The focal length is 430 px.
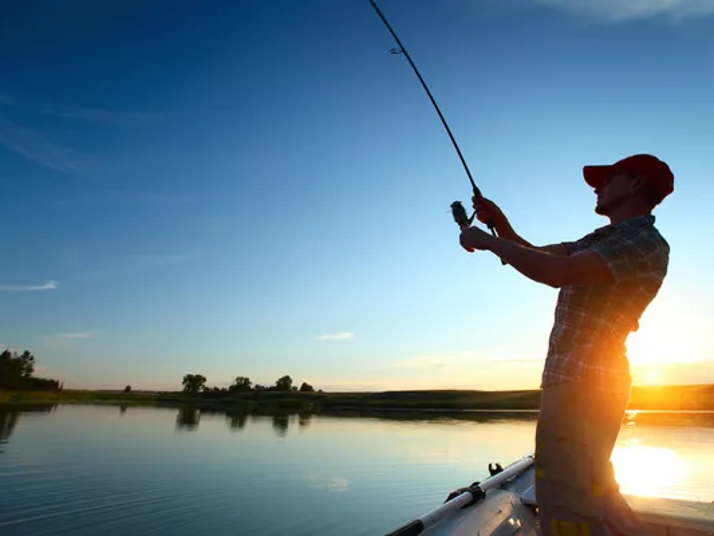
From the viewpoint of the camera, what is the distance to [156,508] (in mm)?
12146

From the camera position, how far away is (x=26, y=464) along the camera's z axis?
1778 cm

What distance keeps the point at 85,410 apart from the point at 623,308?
80.8 m

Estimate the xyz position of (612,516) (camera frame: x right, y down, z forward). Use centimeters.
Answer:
(168, 162, 273)

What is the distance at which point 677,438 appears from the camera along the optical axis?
31.6 metres

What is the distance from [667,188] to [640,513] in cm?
286

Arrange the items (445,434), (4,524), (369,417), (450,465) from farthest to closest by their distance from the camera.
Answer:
(369,417)
(445,434)
(450,465)
(4,524)

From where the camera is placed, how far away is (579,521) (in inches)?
86.8

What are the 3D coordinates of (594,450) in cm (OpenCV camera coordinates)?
(127, 98, 224)

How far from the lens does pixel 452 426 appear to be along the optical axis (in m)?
44.7

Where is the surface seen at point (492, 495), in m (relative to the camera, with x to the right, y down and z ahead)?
(1.90, 3.17, 5.90)

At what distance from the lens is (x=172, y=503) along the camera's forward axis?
1272 centimetres

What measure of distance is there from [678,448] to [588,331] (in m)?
32.5

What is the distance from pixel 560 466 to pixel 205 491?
14.8 metres

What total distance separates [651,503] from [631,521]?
1624 millimetres

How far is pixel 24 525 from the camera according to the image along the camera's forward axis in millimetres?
10360

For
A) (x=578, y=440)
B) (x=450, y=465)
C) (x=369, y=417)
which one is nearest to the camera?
(x=578, y=440)

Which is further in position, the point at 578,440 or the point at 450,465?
the point at 450,465

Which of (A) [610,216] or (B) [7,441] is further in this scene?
(B) [7,441]

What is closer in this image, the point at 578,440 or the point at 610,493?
the point at 578,440

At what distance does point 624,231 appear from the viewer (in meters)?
2.38

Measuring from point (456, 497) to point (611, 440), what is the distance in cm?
356

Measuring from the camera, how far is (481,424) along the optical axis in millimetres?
48758
